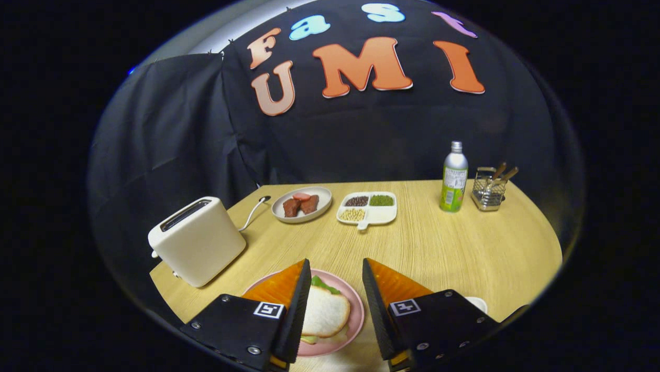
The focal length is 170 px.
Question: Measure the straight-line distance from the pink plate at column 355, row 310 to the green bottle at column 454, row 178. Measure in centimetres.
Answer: Roughly 36.6 cm.

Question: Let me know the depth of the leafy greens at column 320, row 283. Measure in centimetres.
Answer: Roughly 23.6 cm from the viewpoint.

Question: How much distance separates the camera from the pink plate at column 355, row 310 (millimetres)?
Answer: Maybe 177 mm.

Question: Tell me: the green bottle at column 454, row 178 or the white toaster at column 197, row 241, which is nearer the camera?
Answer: The white toaster is nearer the lens.

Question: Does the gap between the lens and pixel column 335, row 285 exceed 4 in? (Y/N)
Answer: Y.

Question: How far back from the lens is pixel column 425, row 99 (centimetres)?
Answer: That's 48.9 cm.

